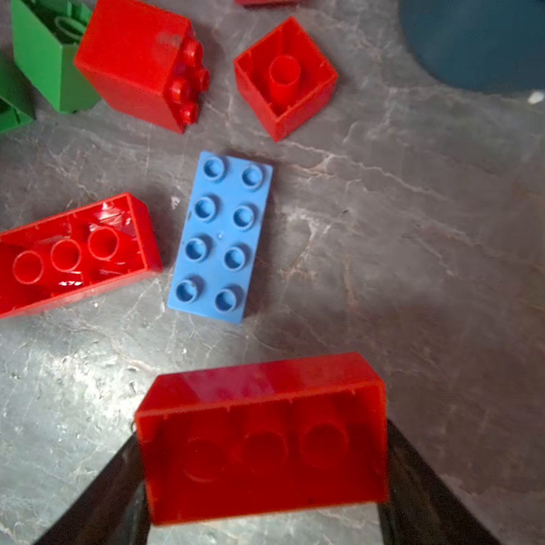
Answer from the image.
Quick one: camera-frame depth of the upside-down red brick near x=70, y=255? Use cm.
I'd say 13.1 centimeters.
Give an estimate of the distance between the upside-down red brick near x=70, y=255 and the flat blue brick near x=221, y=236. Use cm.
Looks like 6.5 centimeters.
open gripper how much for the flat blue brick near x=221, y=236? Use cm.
Roughly 3.2 centimeters.
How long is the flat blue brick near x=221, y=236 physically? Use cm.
About 6.3 centimeters.
